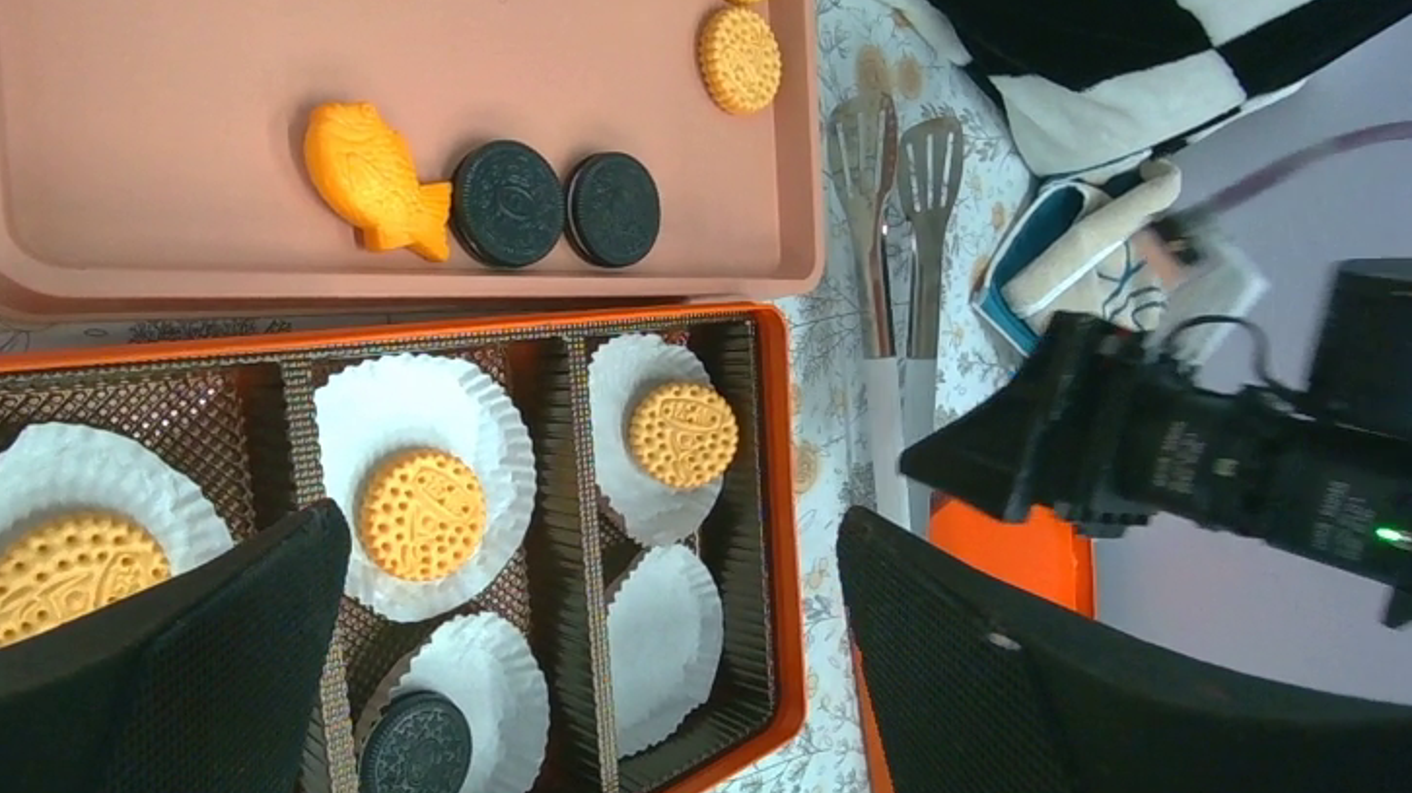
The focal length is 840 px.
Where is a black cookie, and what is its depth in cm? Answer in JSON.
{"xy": [611, 189], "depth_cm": 33.7}
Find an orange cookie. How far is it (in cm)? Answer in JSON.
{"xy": [423, 517], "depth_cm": 30.5}
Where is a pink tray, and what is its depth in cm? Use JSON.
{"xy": [137, 57], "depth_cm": 24.2}
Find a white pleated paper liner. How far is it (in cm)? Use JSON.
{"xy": [72, 469], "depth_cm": 24.0}
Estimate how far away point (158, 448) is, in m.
0.26
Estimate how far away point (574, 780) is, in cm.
33.6
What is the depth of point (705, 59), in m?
0.38
